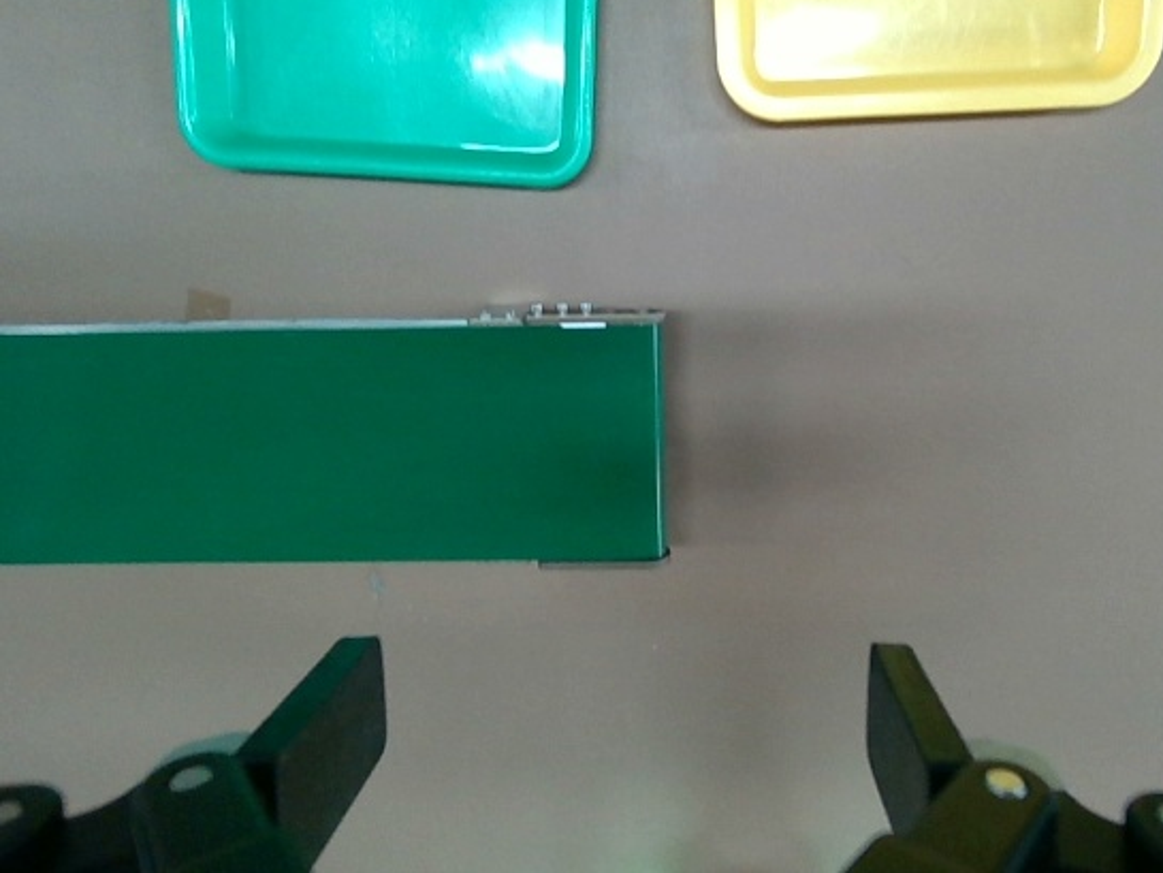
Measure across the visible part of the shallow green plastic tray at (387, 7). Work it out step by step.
Actual span ~ 25.4 cm
Edges: (171, 18), (594, 18)
Apparent span = 594 - 171 = 423 px
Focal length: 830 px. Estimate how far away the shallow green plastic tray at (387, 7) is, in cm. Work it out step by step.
Distance from the camera = focal length * actual span / apparent span = 830 * 25.4 / 423 = 49.8 cm
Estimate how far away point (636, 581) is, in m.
0.60
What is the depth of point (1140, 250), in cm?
54.0
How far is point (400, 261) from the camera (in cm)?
54.5
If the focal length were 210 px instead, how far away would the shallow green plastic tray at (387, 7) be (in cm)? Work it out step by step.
Distance from the camera = focal length * actual span / apparent span = 210 * 25.4 / 423 = 12.6 cm
